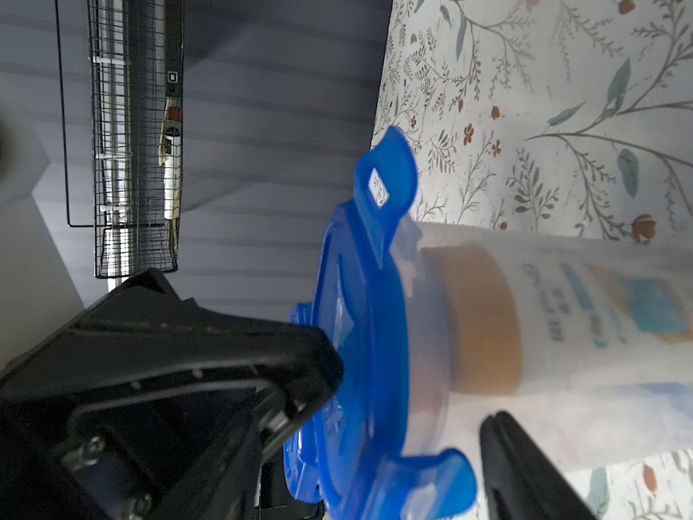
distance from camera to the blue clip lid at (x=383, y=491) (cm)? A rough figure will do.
9
